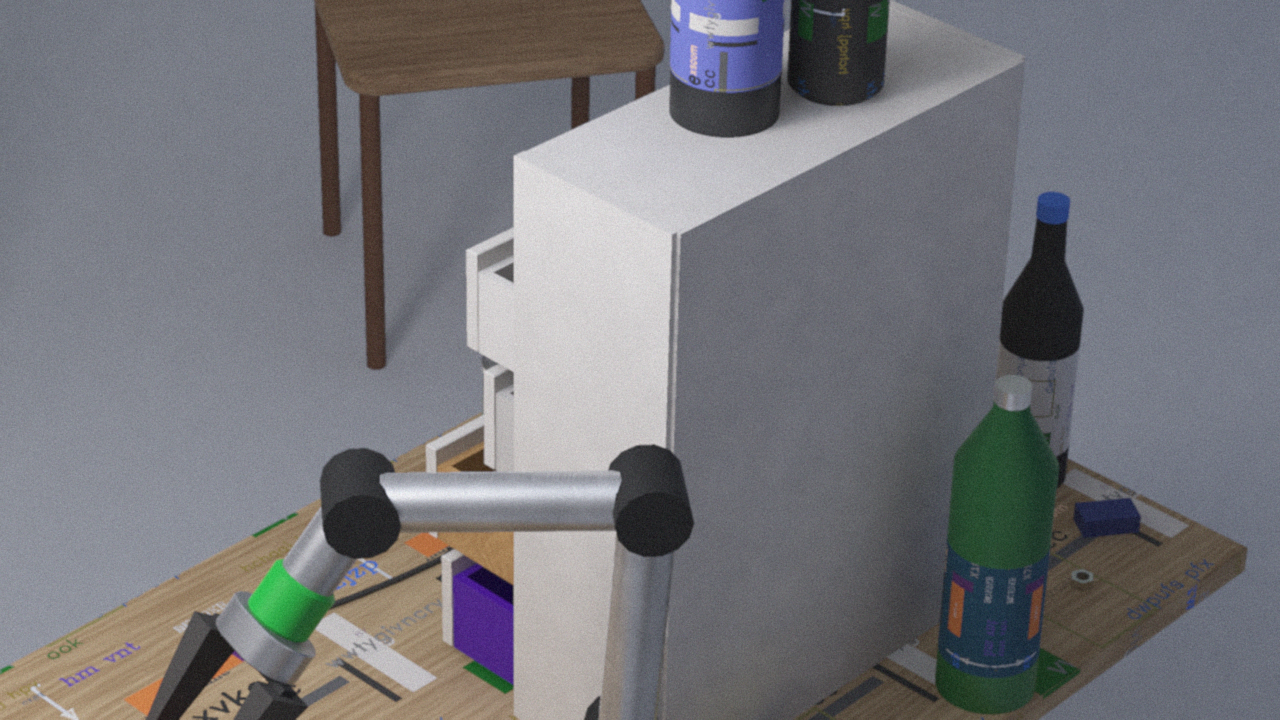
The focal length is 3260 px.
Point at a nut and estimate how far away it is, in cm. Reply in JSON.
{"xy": [1082, 580], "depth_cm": 297.6}
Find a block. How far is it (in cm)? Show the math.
Location: (1107, 517)
Edge pixels: (1074, 521), (1139, 514)
Apparent span = √((1139 − 1074)² + (521 − 514)²) = 65 px
Physical span ≈ 6.1 cm
Distance = focal length × physical span ÷ apparent span = 3260 × 6.1 ÷ 65 = 305.9 cm
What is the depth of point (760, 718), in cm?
277.3
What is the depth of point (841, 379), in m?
2.659
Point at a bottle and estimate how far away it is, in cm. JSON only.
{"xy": [1045, 327], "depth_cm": 300.9}
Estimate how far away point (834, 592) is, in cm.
278.1
